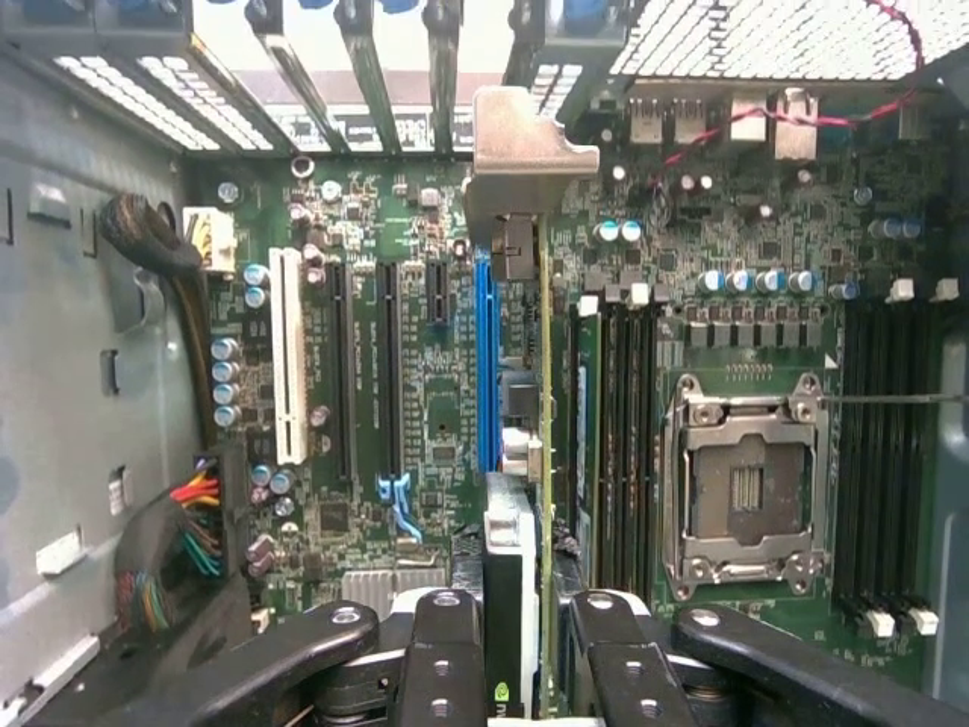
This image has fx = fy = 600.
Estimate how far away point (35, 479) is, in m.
0.154
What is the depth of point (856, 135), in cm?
25.1
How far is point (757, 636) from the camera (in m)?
0.093
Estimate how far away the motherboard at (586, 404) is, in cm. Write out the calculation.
True span ≈ 31.2 cm
Edge pixels: (214, 396), (927, 412)
Apparent span = sqrt((927 - 214)^2 + (412 - 396)^2) = 713 px
Depth = focal length * true span / apparent span = 600 * 31.2 / 713 = 26.3 cm
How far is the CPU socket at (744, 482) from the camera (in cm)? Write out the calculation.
True span ≈ 8.3 cm
Edge pixels: (744, 397), (744, 580)
Apparent span = 580 - 397 = 183 px
Depth = focal length * true span / apparent span = 600 * 8.3 / 183 = 27.2 cm
